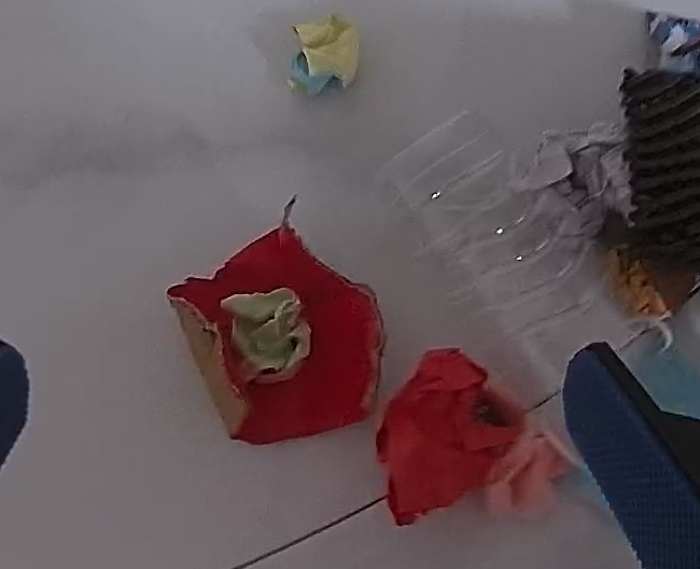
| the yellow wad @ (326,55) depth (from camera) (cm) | 32.7 |
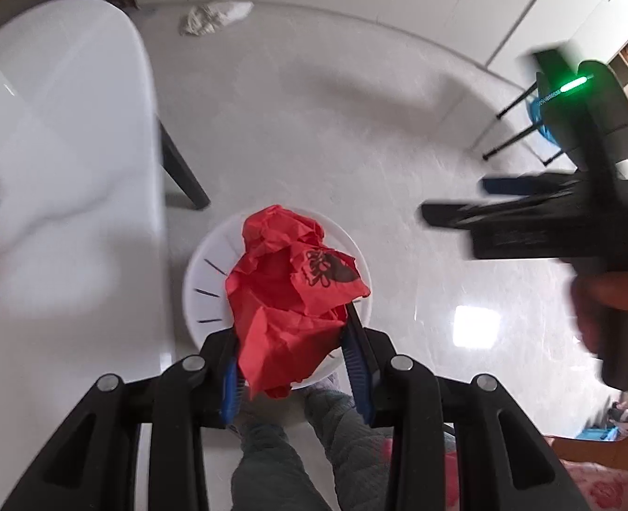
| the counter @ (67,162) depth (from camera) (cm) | 14.5 |
